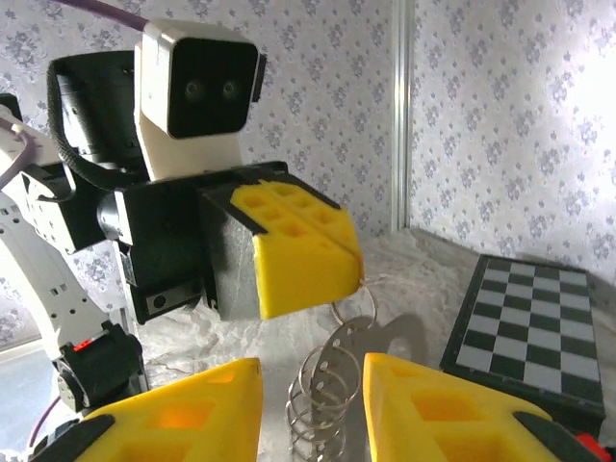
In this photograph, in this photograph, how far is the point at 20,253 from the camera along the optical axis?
40.7 centimetres

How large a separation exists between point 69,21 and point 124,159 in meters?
0.550

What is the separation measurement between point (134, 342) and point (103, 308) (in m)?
0.335

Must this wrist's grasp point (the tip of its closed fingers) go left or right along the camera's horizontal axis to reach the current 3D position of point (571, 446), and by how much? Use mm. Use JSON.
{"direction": "right", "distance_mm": 37}

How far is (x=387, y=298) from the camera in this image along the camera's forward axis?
2.371 ft

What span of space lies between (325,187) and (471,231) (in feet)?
1.185

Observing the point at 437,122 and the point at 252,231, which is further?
the point at 437,122

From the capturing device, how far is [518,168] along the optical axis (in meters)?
0.745

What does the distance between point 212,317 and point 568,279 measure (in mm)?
650

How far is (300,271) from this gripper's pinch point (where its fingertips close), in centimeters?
4.8

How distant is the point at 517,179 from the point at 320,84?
0.461 m

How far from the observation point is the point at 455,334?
55.5 cm

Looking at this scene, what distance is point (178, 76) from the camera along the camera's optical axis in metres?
0.142

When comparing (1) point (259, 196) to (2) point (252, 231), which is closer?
(2) point (252, 231)

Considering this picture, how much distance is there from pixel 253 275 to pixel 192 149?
73mm

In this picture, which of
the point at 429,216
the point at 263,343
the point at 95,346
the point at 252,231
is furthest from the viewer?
the point at 429,216

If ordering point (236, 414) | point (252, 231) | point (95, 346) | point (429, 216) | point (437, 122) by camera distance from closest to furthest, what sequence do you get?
point (236, 414), point (252, 231), point (95, 346), point (437, 122), point (429, 216)

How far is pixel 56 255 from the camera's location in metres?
0.434

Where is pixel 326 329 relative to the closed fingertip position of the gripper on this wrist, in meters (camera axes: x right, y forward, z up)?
(0.029, 0.558, -0.135)

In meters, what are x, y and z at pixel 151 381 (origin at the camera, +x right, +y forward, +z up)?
(-0.241, 0.571, -0.230)

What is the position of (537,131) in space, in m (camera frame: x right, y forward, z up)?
(0.425, 0.694, 0.187)

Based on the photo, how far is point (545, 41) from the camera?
64.6 centimetres

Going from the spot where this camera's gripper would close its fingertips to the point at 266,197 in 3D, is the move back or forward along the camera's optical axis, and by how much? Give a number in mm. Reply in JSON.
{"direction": "forward", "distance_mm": 66}

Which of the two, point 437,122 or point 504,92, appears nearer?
point 504,92

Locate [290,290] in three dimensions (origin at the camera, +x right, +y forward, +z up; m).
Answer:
(-0.007, 0.139, -0.022)

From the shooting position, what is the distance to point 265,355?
60.6 centimetres

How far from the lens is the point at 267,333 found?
0.657 m
